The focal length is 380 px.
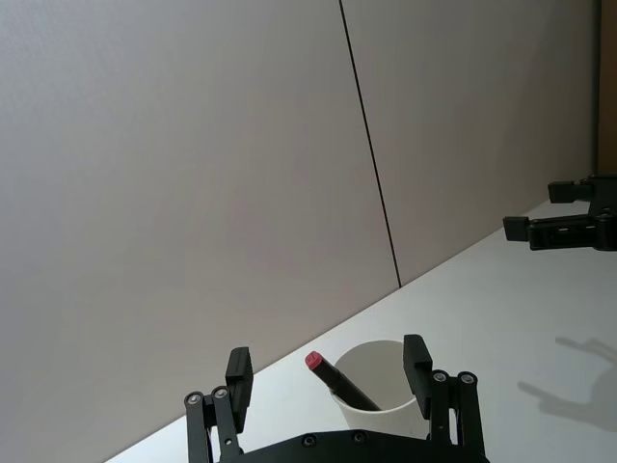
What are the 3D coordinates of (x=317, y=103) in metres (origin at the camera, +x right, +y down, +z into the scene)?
(0.015, -0.188, 0.551)

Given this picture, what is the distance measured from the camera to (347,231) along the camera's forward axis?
630mm

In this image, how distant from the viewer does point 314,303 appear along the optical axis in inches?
24.88

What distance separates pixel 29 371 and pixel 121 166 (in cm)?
27.1

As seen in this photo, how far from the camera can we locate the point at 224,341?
0.57 m

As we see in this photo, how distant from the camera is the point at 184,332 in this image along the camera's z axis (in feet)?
1.76

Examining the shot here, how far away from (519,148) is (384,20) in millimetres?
419

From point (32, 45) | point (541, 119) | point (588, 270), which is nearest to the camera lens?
point (32, 45)

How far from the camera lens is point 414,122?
64.1cm

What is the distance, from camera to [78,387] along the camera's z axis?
0.48 meters

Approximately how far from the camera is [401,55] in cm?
59.8

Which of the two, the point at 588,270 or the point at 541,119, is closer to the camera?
the point at 588,270

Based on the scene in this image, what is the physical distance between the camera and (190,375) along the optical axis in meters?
0.56

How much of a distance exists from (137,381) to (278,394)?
195 mm

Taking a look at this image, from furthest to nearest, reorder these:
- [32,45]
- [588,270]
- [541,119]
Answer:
[541,119], [588,270], [32,45]

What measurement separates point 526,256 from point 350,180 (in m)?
0.35

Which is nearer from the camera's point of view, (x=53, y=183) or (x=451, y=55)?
(x=53, y=183)

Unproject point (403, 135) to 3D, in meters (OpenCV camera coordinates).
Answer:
(0.161, -0.164, 0.638)

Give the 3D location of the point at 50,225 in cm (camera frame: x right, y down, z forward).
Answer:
(-29.3, -0.9, 42.9)

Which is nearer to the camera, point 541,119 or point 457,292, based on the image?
point 457,292

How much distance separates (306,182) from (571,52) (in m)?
0.68

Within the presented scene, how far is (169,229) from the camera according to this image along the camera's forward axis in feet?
1.62

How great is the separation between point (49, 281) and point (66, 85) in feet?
0.73
